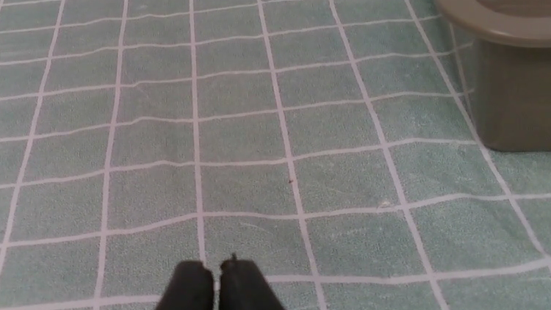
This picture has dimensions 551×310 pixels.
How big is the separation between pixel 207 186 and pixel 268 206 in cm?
3.3

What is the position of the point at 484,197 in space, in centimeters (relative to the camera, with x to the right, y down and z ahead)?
(9.4, 1.9, 31.5)

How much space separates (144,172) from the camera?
33.3 cm

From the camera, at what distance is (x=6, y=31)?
440 mm

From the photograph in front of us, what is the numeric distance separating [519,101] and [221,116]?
14.9cm

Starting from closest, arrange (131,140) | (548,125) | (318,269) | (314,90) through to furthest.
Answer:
1. (318,269)
2. (548,125)
3. (131,140)
4. (314,90)

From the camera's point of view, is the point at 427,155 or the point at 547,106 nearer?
the point at 547,106

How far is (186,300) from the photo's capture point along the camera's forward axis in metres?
0.097

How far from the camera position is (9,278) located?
286 mm

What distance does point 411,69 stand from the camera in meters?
0.391

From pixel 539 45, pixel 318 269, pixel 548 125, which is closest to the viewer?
pixel 539 45

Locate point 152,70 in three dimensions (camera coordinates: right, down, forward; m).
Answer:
(-0.075, -0.052, 0.401)

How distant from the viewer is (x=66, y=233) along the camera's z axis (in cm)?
30.4

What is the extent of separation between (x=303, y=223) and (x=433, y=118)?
0.100m

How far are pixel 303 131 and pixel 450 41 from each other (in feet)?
0.387

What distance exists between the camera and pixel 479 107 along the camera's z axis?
32.1cm

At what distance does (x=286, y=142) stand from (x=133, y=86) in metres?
0.105

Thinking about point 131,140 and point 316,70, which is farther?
point 316,70

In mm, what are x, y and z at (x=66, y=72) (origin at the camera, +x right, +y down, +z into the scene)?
(-130, -52, 402)

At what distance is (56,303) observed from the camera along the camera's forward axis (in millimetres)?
275

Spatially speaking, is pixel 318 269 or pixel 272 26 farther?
pixel 272 26

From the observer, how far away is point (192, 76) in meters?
0.395
